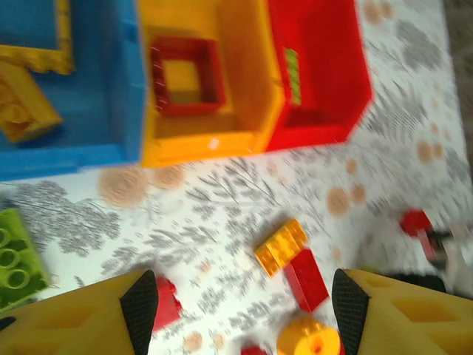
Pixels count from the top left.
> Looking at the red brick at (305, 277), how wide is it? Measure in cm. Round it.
4 centimetres
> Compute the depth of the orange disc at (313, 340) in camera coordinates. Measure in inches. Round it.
12 inches
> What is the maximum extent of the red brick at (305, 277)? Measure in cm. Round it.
6 centimetres
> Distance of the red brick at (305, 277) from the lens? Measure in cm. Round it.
31 centimetres
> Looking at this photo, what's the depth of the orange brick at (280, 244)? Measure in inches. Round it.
12 inches
